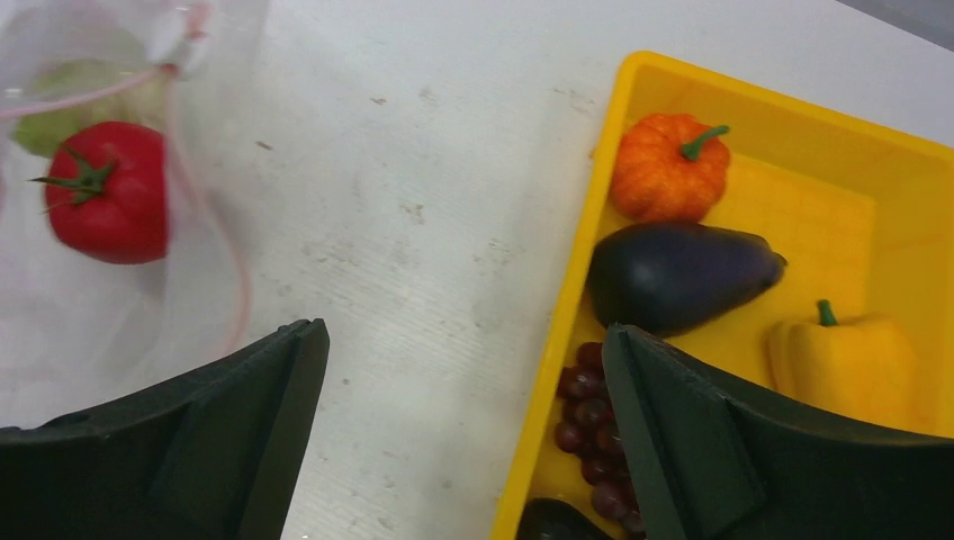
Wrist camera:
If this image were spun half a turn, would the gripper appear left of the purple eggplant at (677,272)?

No.

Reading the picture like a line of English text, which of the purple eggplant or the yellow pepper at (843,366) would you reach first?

The purple eggplant.

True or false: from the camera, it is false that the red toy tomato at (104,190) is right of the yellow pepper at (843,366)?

True.

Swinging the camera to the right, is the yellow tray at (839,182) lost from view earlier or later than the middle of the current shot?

Later.

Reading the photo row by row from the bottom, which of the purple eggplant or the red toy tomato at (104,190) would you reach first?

The purple eggplant.

